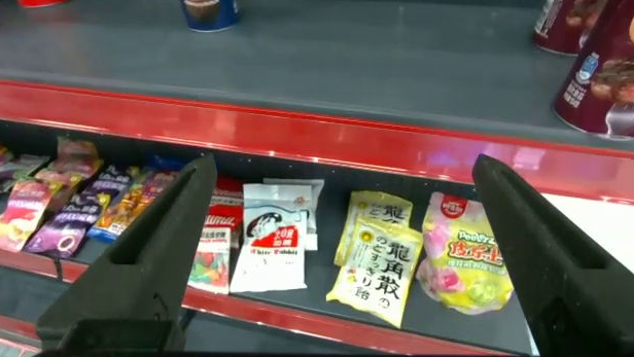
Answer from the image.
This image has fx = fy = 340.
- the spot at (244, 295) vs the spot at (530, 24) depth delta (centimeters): 19.8
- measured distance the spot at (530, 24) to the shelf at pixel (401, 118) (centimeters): 28.6
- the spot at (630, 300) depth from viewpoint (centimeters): 6.8
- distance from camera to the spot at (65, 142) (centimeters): 90.0
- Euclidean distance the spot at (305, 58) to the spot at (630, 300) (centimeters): 33.4
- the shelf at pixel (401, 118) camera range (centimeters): 26.5
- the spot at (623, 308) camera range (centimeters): 6.7
